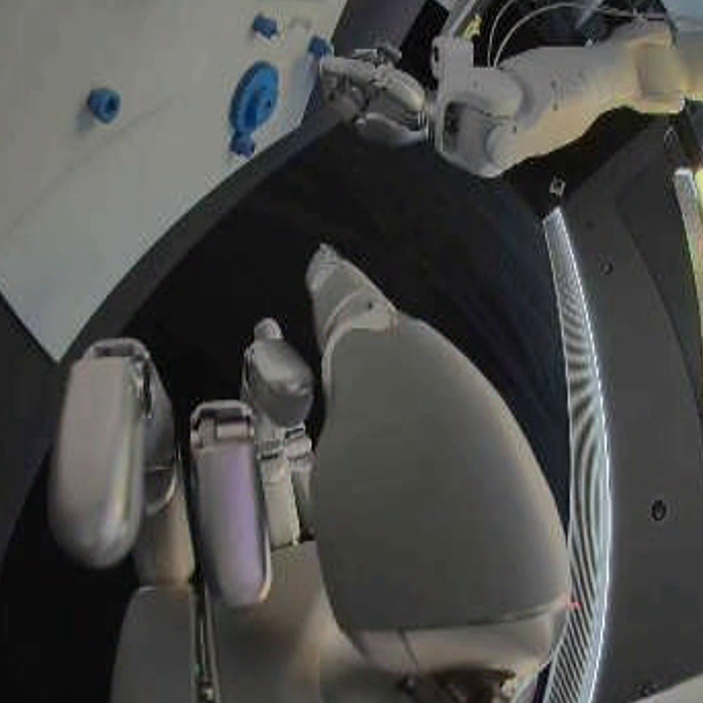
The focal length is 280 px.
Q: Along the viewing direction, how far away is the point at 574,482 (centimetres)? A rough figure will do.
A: 109
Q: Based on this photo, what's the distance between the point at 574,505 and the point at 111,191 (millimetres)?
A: 1701
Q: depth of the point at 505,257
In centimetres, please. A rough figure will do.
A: 145
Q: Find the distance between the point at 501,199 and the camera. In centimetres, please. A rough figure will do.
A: 179
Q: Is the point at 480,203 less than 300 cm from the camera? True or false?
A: True.
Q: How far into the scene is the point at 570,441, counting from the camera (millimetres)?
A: 1210
